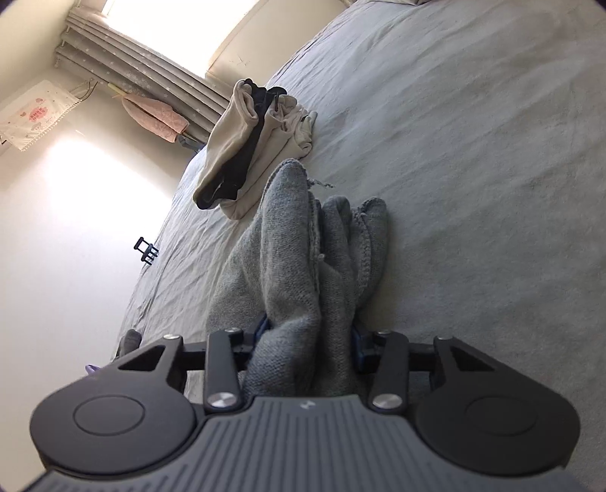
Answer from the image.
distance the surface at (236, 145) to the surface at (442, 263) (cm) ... 30.0
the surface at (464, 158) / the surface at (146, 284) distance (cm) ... 104.7
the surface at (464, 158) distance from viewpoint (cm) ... 15.1
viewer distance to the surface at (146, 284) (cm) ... 91.9
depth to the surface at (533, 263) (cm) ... 9.3
